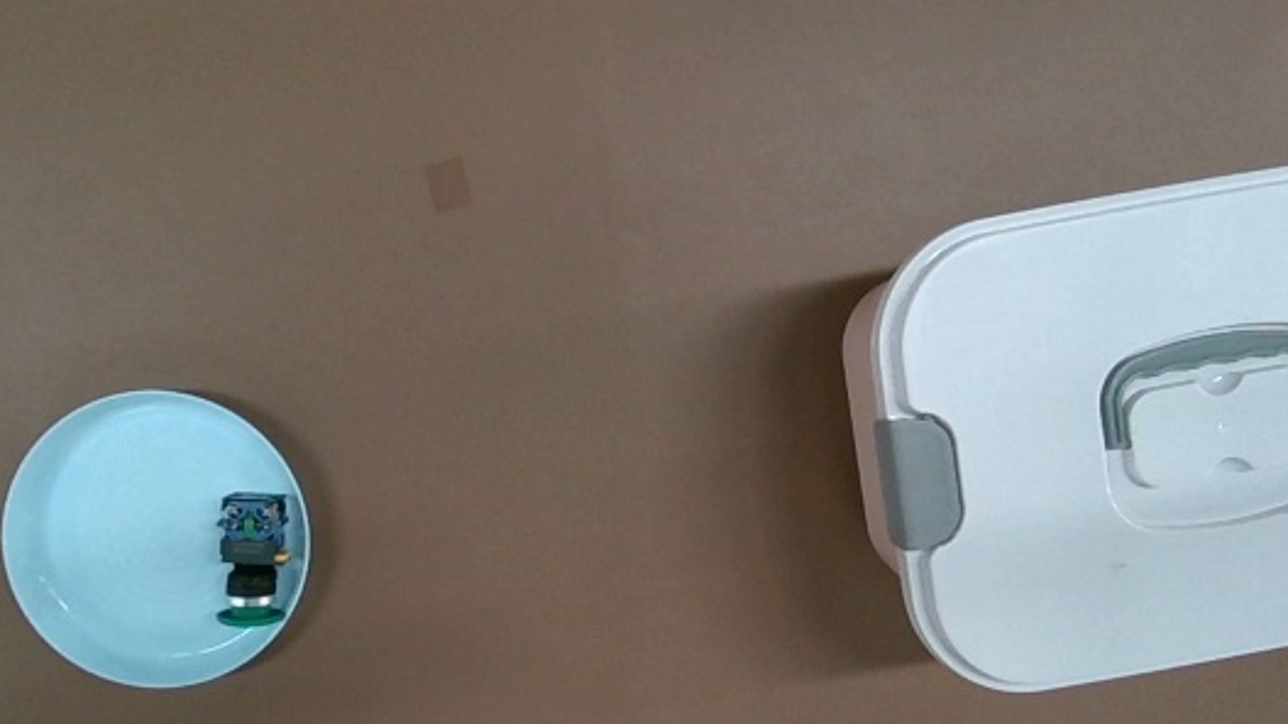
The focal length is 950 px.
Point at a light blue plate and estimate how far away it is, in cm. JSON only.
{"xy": [113, 561], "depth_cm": 59.0}
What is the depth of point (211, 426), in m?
0.585
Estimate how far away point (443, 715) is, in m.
0.608
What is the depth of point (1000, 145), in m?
0.595
